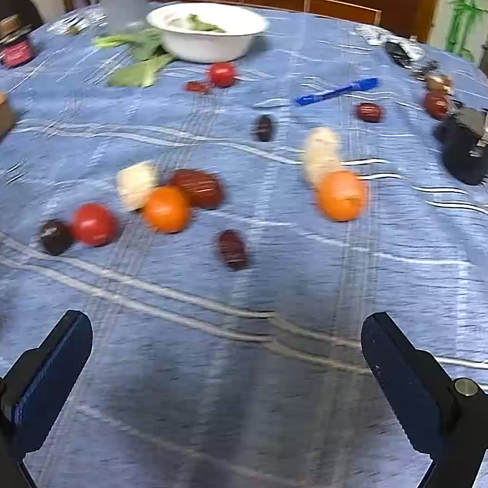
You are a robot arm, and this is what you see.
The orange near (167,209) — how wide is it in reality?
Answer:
Approximately 3.2 centimeters
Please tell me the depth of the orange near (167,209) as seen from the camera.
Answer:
Approximately 22.0 centimeters
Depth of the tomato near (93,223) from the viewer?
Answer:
Approximately 21.3 centimeters
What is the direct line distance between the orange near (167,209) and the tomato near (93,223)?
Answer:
Approximately 5.1 centimeters
